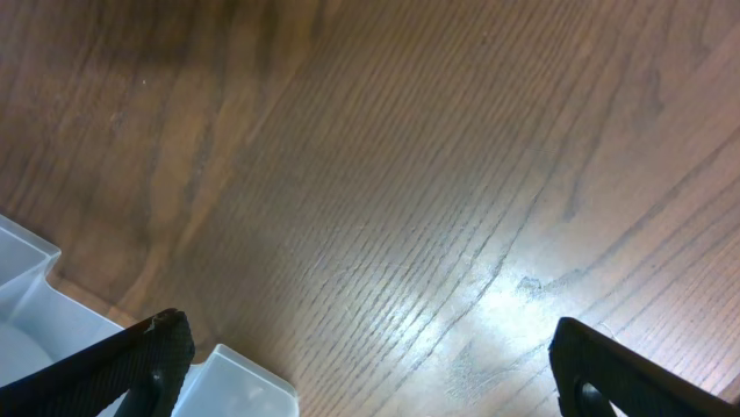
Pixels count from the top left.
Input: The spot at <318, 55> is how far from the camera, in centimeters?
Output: 19.7 centimetres
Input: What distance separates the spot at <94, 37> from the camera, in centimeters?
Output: 18.8 centimetres
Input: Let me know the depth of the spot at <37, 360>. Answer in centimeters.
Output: 22.9 centimetres
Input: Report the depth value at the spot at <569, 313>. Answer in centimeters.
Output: 24.6 centimetres
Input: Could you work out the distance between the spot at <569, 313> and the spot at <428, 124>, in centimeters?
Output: 15.5 centimetres
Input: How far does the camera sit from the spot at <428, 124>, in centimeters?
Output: 20.9 centimetres
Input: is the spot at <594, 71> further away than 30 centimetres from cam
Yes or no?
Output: No
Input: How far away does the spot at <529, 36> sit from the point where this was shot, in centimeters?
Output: 20.1 centimetres
